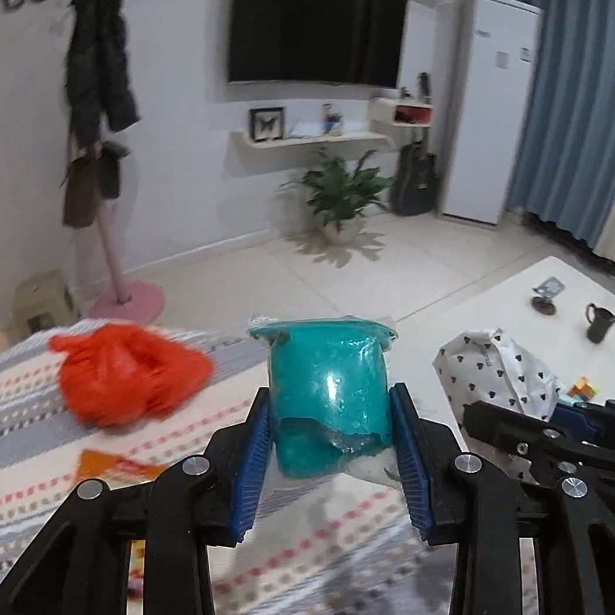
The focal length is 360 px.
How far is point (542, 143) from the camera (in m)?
2.19
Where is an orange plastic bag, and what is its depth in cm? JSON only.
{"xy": [119, 375], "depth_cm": 22.9}
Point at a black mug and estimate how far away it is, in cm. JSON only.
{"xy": [600, 319], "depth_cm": 86.5}
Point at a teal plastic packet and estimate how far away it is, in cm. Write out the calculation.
Location: (329, 389)
Endpoints: (270, 405), (387, 380)
Size in pixels = sqrt((387 - 270)^2 + (405 - 380)^2) = 120 px
Physical size: about 3.8 cm
Distance from the camera = focal length * physical size / size in pixels = 360 * 3.8 / 120 = 11.4 cm
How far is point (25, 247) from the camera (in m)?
1.16
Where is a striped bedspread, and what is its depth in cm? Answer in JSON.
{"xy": [332, 591], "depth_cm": 17.6}
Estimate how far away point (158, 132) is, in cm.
133.2
